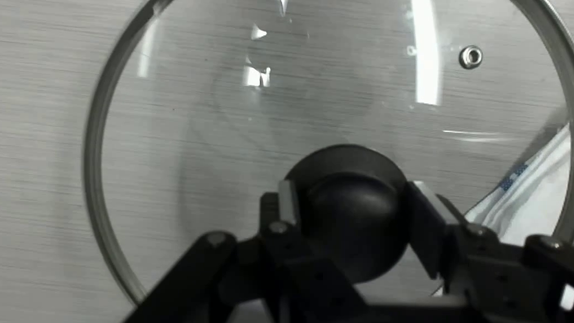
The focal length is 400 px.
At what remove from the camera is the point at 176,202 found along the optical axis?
310 mm

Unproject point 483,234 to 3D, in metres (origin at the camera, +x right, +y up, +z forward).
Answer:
(0.060, -0.023, 0.126)

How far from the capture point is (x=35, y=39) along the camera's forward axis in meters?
0.28

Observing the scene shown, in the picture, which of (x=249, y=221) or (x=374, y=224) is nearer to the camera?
(x=374, y=224)

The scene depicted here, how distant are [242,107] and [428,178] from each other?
0.496 feet

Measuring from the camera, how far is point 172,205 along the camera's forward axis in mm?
310

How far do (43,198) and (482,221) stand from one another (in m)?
0.34

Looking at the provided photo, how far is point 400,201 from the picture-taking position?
160mm

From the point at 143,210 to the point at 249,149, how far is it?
96 millimetres

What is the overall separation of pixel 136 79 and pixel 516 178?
29.0 centimetres

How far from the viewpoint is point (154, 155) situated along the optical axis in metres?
0.30

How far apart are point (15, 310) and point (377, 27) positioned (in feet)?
1.19

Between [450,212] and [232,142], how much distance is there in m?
0.19

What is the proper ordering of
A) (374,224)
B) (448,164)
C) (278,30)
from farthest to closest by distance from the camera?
(448,164) → (278,30) → (374,224)

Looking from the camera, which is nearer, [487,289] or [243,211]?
[487,289]

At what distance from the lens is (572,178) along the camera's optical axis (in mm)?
204

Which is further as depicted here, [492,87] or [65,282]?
[65,282]

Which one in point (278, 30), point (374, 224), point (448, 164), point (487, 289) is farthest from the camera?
point (448, 164)

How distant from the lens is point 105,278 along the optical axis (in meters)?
0.32

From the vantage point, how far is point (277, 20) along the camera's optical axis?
0.920ft

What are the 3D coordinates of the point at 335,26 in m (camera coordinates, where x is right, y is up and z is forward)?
(0.034, 0.094, 0.283)

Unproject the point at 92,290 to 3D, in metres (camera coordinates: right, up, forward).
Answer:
(-0.159, -0.105, 0.324)

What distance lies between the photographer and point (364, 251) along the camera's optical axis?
0.15 m
